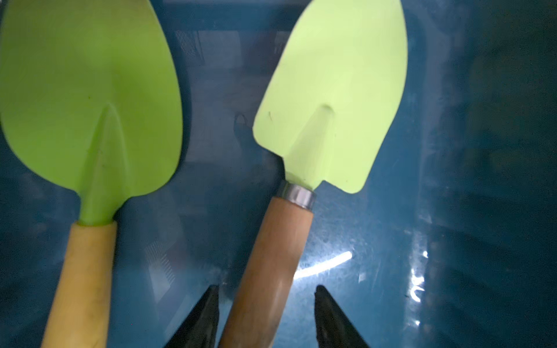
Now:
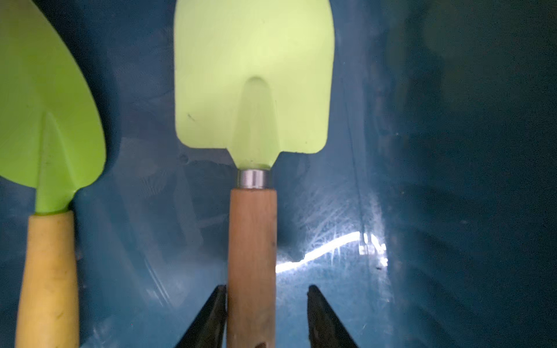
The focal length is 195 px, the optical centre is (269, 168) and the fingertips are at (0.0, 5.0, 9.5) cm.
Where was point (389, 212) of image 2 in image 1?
[428, 251]
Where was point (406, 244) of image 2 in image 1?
[442, 280]
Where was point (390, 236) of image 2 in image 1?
[428, 271]
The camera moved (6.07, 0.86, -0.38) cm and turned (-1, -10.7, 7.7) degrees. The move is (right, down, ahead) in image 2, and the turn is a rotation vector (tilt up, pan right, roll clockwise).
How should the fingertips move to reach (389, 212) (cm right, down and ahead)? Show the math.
Same point in image 1: (428, 251)
Lens distortion: small
With the camera's turn undone = (428, 251) rotated by (1, 10.7, -7.7) degrees = (511, 235)
Shift in x = 511 - 389 = 122 px
Pixels from centre = 511 - 269 = 242 px
Depth = (focal length × move right - pixels from centre × move ahead) / shift = (195 × 6.07 - 242 × (-0.38)) / 122 = (1183.65 - (-91.96)) / 122 = 1275.61 / 122 = 10.5 cm
Right of the camera = (x - centre x) × depth / focal length = (389 - 269) × 10.5 / 195 = 6.5 cm
Down from the camera = (y - centre y) × depth / focal length = (212 - 168) × 10.5 / 195 = 2.4 cm
Offset = (right, down, depth) - fingertips = (6.5, 2.4, 10.5) - (0.0, 5.0, 9.5) = (6.5, -2.6, 1.0) cm
Is that point where the fingertips would close? no
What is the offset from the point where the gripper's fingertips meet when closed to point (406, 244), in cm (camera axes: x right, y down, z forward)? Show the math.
Same point in image 1: (442, 280)
Lens distortion: small
With the camera's turn undone = (442, 280) rotated by (1, 10.7, -7.7) degrees = (537, 268)
Shift in x = 537 - 406 = 131 px
Pixels from centre = 537 - 269 = 268 px
Depth = (focal length × move right - pixels from centre × move ahead) / shift = (195 × 6.07 - 268 × (-0.38)) / 131 = (1183.65 - (-101.84)) / 131 = 1285.49 / 131 = 9.8 cm
Right of the camera ≈ 6.9 cm
Down from the camera ≈ 3.6 cm
Offset = (right, down, depth) - fingertips = (6.9, 3.6, 9.8) - (0.0, 5.0, 9.5) = (6.9, -1.4, 0.3) cm
Is that point where the fingertips would close? no
